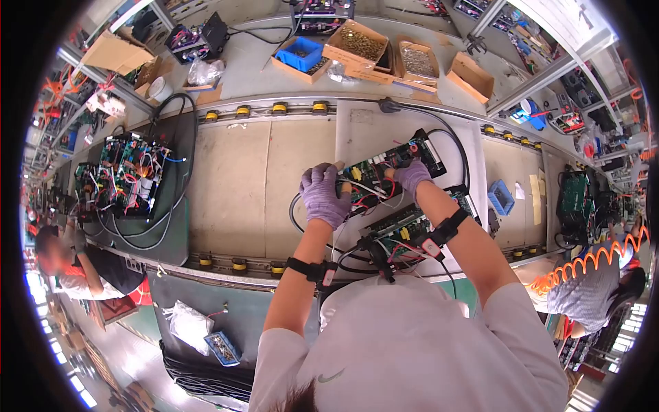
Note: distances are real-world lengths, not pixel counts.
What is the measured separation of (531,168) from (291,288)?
1.350m

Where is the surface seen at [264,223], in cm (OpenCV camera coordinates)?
(-27.0, 6.2, 71.0)

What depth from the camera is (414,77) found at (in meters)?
0.621

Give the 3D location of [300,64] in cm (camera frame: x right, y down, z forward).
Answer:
(-13.7, -47.2, 58.0)

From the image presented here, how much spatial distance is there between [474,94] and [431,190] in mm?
715

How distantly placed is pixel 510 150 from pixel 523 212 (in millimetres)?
334

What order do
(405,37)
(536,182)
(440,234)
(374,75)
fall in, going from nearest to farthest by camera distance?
(440,234) < (374,75) < (405,37) < (536,182)

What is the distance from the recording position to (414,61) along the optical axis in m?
0.636

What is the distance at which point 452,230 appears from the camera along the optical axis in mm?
343

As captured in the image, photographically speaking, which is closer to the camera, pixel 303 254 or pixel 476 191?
pixel 303 254

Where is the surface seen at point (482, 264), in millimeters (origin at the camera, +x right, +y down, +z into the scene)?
(238, 100, 288)

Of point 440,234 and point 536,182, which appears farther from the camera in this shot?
point 536,182

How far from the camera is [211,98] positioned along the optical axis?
25.47 inches

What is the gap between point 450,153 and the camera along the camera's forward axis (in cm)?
69.2

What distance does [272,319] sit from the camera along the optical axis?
0.344 m

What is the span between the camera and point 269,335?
315mm

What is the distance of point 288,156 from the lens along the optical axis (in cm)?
73.3

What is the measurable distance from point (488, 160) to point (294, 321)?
104.6cm

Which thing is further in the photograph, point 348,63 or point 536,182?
point 536,182

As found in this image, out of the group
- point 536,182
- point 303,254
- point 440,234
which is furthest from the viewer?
point 536,182

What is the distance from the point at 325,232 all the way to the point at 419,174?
220 mm

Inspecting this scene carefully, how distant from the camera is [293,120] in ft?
2.397

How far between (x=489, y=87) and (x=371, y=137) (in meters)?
0.773
